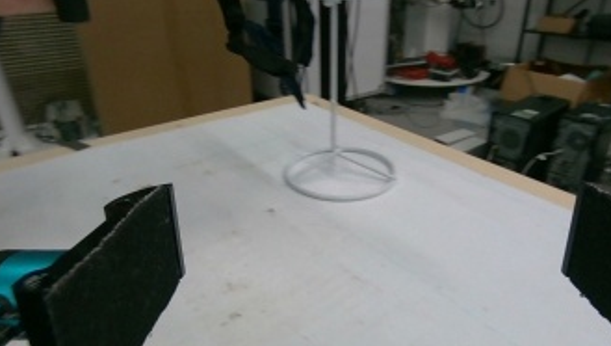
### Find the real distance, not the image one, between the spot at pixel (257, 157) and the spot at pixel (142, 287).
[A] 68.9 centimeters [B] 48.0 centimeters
B

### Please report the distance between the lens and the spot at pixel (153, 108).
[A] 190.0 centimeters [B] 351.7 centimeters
A

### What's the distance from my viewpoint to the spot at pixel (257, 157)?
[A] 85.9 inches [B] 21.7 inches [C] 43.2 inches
B

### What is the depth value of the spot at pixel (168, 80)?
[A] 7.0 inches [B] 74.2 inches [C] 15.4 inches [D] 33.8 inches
B

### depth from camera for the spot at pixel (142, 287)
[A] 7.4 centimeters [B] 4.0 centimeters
A

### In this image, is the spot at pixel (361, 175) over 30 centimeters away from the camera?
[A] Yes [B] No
A

